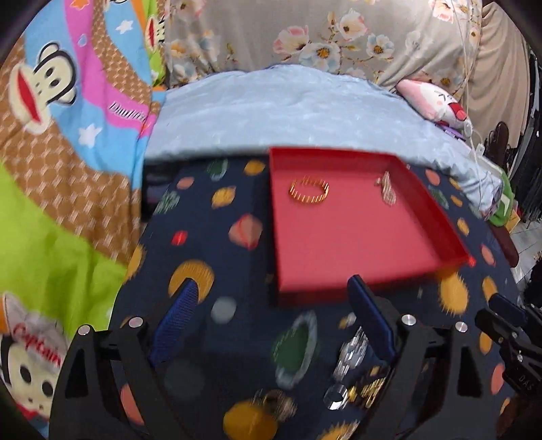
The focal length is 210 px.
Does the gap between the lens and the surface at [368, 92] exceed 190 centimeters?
Nope.
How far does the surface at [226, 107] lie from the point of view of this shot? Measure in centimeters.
49.8 centimeters.
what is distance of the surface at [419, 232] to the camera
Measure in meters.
0.262 meters.
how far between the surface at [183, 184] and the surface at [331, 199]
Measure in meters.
0.251 meters.
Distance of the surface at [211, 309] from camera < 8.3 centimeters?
Nope.
